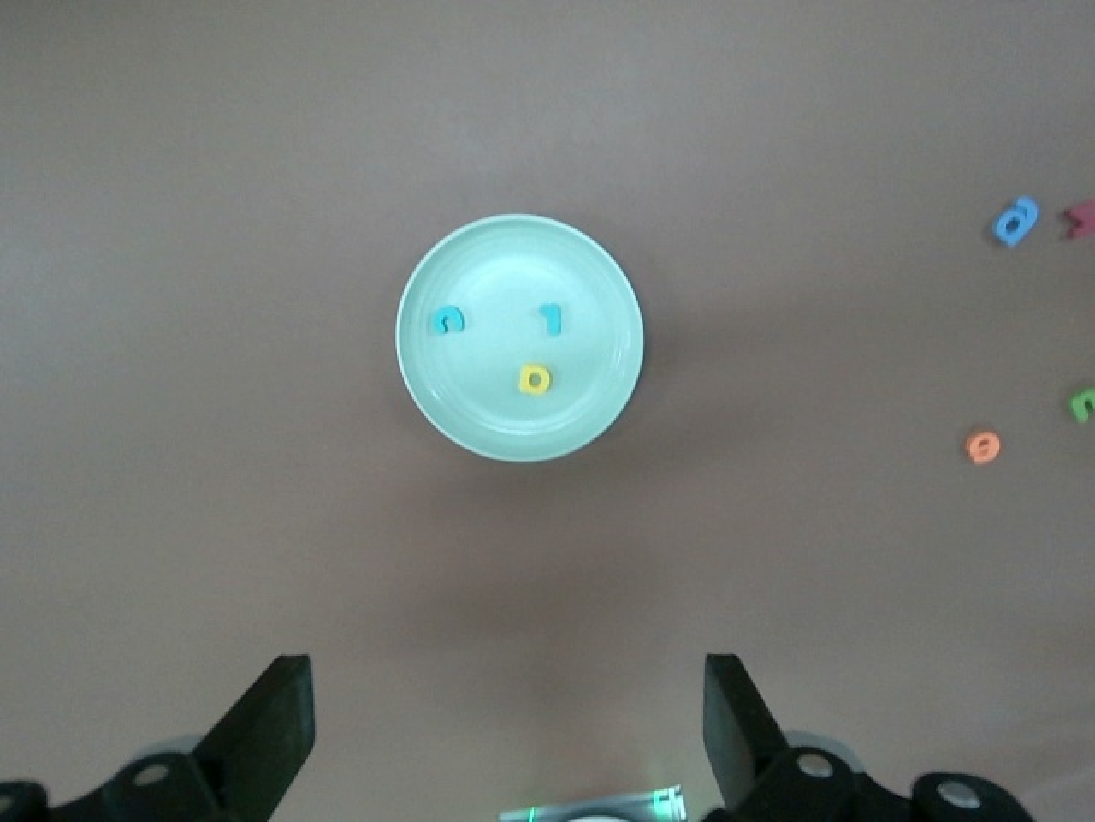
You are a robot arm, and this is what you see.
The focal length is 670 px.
- width of the green plate: 19.6 centimetres
- the green plate depth from viewpoint: 56.1 centimetres
